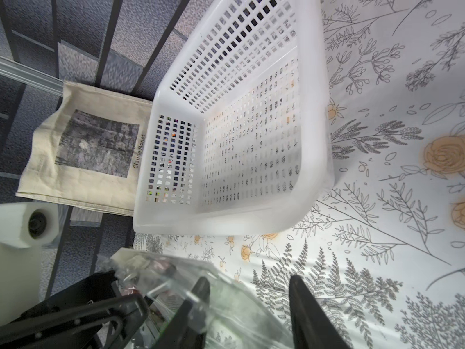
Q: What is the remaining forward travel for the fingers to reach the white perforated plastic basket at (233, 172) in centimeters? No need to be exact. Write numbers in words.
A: twenty-three centimetres
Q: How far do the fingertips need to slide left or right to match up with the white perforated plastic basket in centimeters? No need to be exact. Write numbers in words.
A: left by two centimetres
